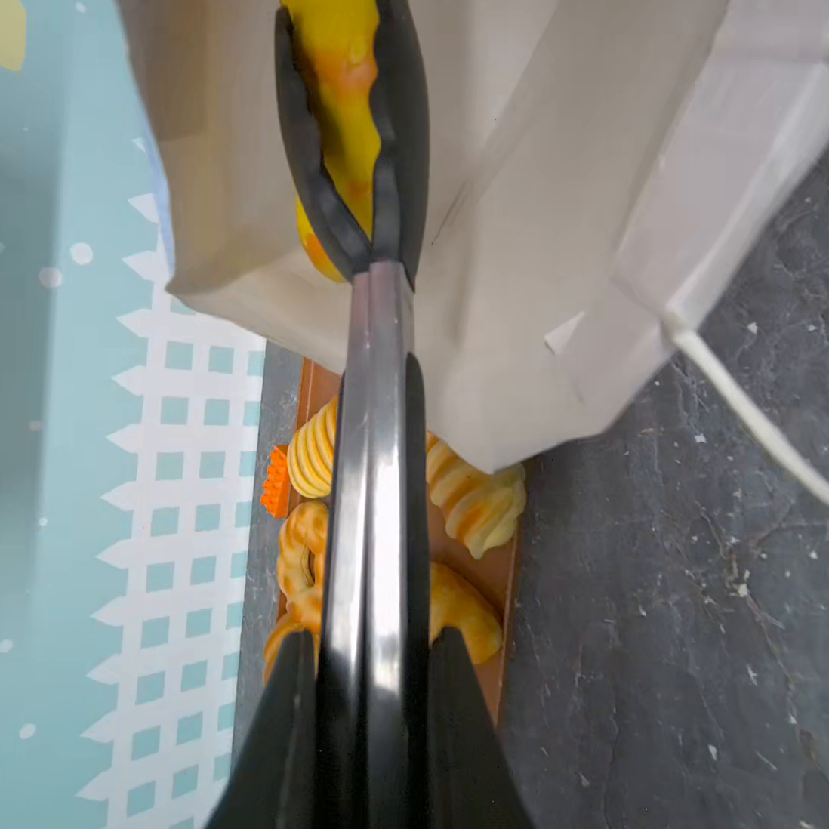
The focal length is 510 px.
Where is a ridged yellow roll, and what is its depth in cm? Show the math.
Position in the image: (310, 451)
Edges: (307, 497), (314, 413)
Size in pixels = √((314 − 307)² + (497 − 413)²) = 84 px
Actual size ≈ 7.2 cm
Distance = focal length × actual size ÷ size in pixels = 510 × 7.2 ÷ 84 = 43.7 cm
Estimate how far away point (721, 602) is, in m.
0.234
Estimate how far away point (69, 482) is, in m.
0.528
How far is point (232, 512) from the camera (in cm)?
63.8
